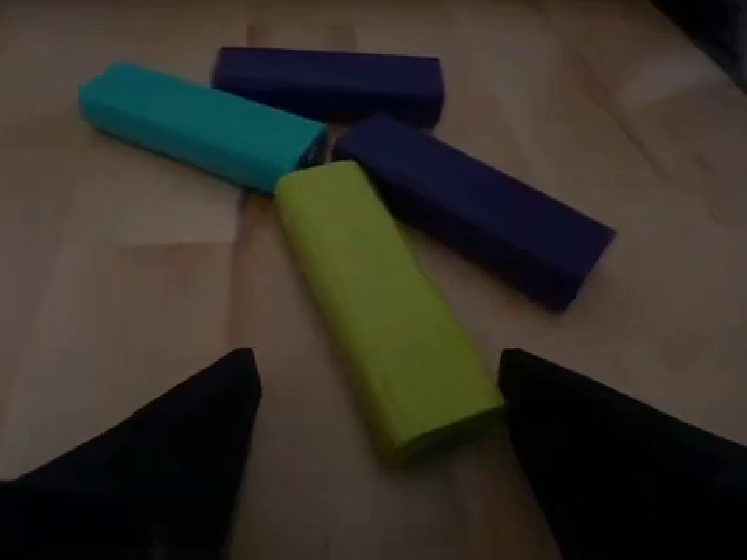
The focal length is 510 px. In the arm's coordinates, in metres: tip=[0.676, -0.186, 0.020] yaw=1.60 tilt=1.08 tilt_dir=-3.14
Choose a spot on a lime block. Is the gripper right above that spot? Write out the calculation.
Lime block: at (383, 311)
Where the gripper would land: (376, 372)
Error right in the image ≈ 0.000 m
Error up in the image ≈ 0.006 m
Image right, in the arm's axes = (cos(yaw), sin(yaw)) = (cos(1.60), sin(1.60)) = (-0.029, 1.000)
Image up, in the arm's axes = (-sin(yaw), cos(yaw)) = (-1.000, -0.029)
Move = error right * image right + error up * image up = 0.000 * (-0.029, 1.000) + 0.006 * (-1.000, -0.029) = (-0.006, 0.000) m
Target = tip + move = (0.676, -0.186) + (-0.006, 0.000) = (0.670, -0.186) m
Length of the move = sqrt((-0.006)^2 + 0.000^2) = 0.006 m
Lined up (within 0.02 m)? 0.006 < 0.02, so yes
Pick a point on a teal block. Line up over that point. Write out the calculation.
Teal block: at (203, 126)
Where the gripper would land: (376, 372)
Error right in the image ≈ -0.047 m
Error up in the image ≈ 0.069 m
Image right, in the arm's axes = (cos(yaw), sin(yaw)) = (cos(1.60), sin(1.60)) = (-0.029, 1.000)
Image up, in the arm's axes = (-sin(yaw), cos(yaw)) = (-1.000, -0.029)
Move = error right * image right + error up * image up = -0.047 * (-0.029, 1.000) + 0.069 * (-1.000, -0.029) = (-0.068, -0.049) m
Target = tip + move = (0.676, -0.186) + (-0.068, -0.049) = (0.608, -0.235) m
Length of the move = sqrt((-0.068)^2 + (-0.049)^2) = 0.084 m
Lined up already (within 0.02 m)? 0.084 >= 0.02, so no
